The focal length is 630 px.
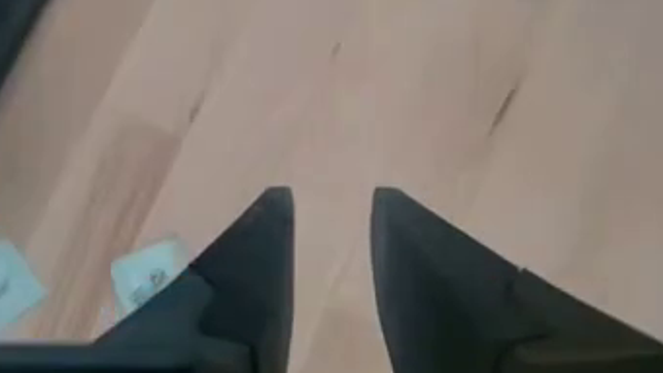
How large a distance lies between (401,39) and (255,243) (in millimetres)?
263

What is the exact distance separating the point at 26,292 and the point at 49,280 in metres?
0.012

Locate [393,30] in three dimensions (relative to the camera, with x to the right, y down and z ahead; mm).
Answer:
(32, -83, 331)

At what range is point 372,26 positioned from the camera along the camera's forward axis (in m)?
0.330

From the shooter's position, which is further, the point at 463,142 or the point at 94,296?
the point at 463,142

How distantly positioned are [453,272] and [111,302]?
25.1 cm

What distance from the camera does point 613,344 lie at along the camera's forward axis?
0.215 ft

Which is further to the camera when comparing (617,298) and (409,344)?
(617,298)

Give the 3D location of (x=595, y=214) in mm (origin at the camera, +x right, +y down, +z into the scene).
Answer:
(128, 13, 325)

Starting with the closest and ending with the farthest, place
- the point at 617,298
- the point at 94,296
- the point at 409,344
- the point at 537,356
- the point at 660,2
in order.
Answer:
the point at 537,356, the point at 409,344, the point at 94,296, the point at 617,298, the point at 660,2

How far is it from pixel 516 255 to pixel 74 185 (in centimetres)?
21.8

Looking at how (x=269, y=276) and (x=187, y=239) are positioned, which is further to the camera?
(x=187, y=239)

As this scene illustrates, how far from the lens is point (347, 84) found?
32.4 cm

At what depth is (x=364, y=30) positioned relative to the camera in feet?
1.080

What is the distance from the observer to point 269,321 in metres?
0.078

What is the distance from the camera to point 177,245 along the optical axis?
0.996 ft

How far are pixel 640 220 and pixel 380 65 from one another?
147 millimetres

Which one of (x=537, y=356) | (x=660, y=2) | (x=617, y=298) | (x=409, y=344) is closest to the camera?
(x=537, y=356)

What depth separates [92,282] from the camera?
0.975 feet

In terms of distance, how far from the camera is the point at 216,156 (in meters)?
0.312

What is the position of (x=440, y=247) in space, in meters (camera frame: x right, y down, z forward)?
(0.014, 0.008, 0.089)

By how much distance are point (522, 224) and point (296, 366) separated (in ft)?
0.420

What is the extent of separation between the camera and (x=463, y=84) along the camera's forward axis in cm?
32.9
